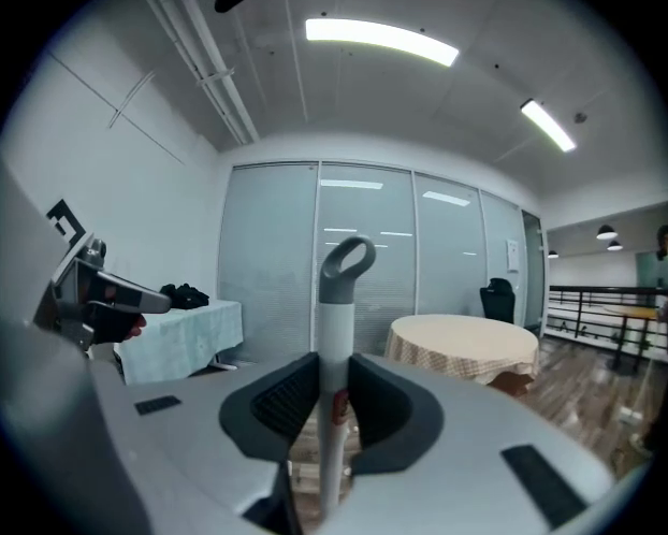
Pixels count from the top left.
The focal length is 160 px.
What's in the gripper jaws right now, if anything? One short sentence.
The jaws are closed around a white pole with a grey looped end.
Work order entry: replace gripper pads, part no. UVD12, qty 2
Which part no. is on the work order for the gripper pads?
UVD12
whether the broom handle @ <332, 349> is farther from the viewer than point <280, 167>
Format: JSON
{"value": false}
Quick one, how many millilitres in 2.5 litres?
2500 mL
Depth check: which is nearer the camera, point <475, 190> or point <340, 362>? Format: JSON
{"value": "point <340, 362>"}
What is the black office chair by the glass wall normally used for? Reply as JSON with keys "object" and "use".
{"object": "office chair", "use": "sitting on"}
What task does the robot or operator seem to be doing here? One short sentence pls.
It seems to be picking up or handling a long-handled tool, maybe for cleaning.
